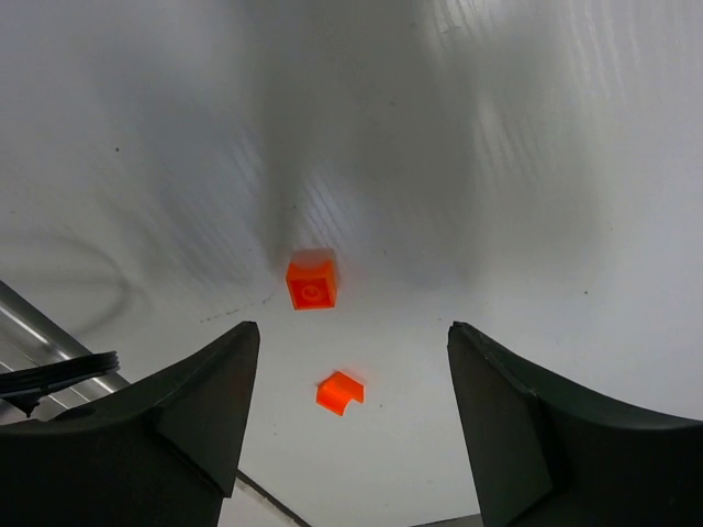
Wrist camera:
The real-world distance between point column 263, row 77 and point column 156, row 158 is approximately 2 in.
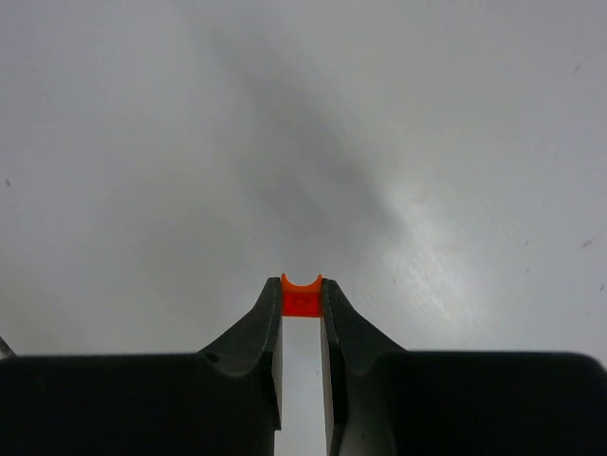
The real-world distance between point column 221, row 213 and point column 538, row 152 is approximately 10 in.
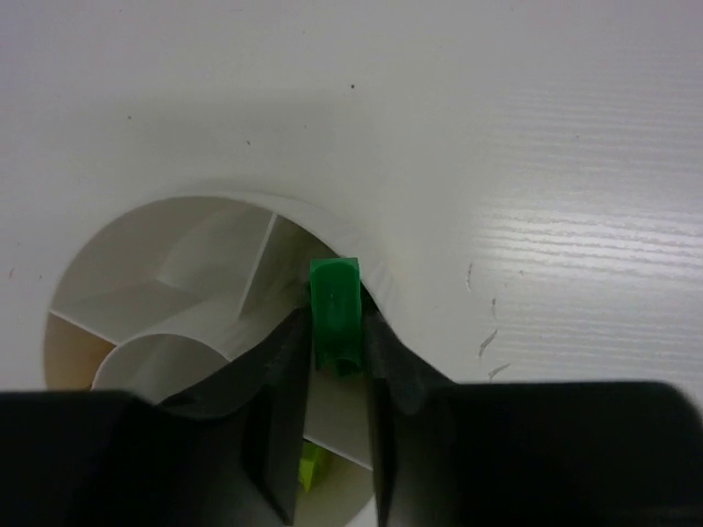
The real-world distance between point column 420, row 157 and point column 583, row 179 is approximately 3 in.
